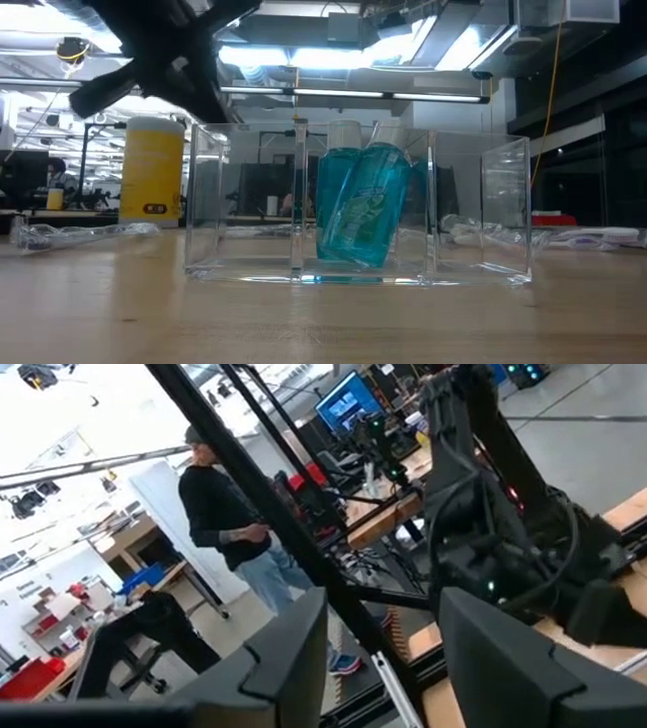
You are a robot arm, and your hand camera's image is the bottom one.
Question: does pixel (498, 649) exceed 3 centimetres in distance from the camera
Return JSON.
Answer: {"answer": true}

Question: Pixel (566, 429) — depth in centimetres? Return JSON.
Answer: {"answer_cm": 385}

Question: the depth at pixel (348, 602) in centimetres? Return JSON.
Answer: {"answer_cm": 72}

Question: If I'm looking through this camera, how far away is pixel (620, 493) in centimetres? Return JSON.
Answer: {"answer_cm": 249}

Question: how far away is pixel (514, 380) from the camera in this shot
Answer in centimetres. Return JSON.
Answer: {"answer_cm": 559}

Question: Which object lies further away from the lens, pixel (432, 526) or pixel (303, 375)? Return JSON.
Answer: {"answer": "pixel (303, 375)"}

